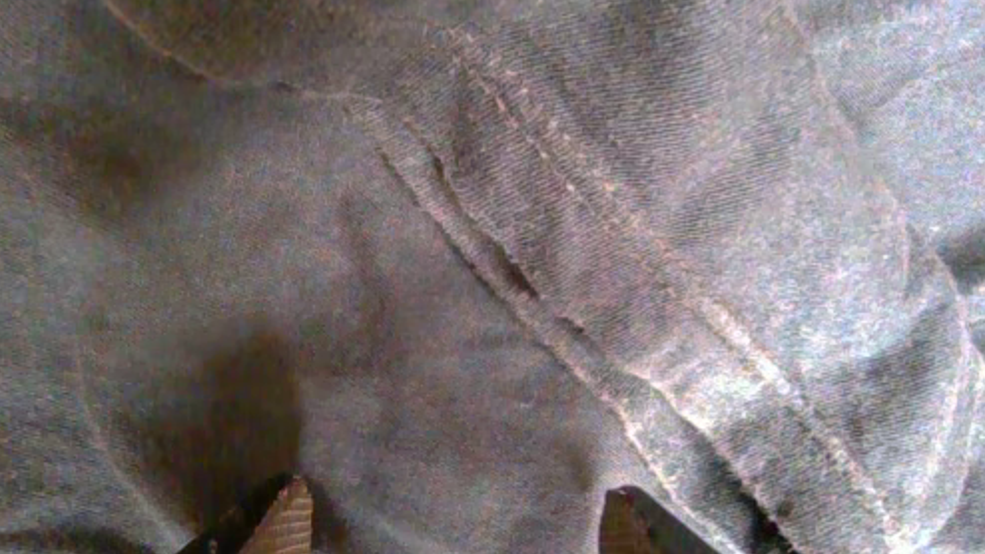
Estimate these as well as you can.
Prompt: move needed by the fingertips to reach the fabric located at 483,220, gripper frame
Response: 0.5 cm to the right; 3.5 cm up; 2.8 cm forward

